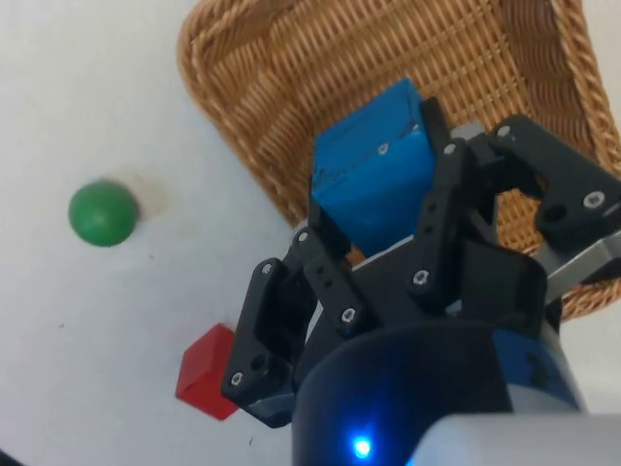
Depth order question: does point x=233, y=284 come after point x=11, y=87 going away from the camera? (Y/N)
Y.
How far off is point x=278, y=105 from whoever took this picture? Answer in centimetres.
35.5
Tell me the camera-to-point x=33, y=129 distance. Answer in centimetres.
39.0
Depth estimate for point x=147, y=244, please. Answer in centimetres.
44.9
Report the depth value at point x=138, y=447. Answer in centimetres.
60.7
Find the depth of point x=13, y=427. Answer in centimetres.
58.5
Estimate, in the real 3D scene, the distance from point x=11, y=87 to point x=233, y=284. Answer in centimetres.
20.7
